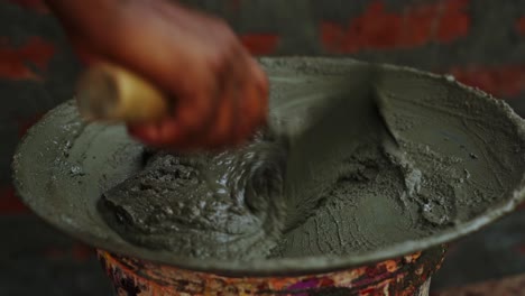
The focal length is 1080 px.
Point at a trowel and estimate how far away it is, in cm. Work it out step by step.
Location: (300, 140)
Edge pixels: (77, 95), (394, 142)
Span in pixels = sqrt((394 - 77)^2 + (142 - 95)^2) = 320 px
Physical span: about 29.1 cm
Depth = focal length * physical span / span in pixels = 1080 * 29.1 / 320 = 98.2 cm
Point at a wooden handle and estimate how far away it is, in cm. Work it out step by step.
Location: (118, 95)
Edge pixels: (77, 88), (167, 107)
Span in pixels = sqrt((167 - 77)^2 + (107 - 88)^2) = 92 px
Physical span: about 6.7 cm
Depth = focal length * physical span / span in pixels = 1080 * 6.7 / 92 = 78.7 cm
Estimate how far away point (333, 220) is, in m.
1.041
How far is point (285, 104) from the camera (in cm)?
118.0
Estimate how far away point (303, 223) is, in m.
1.032
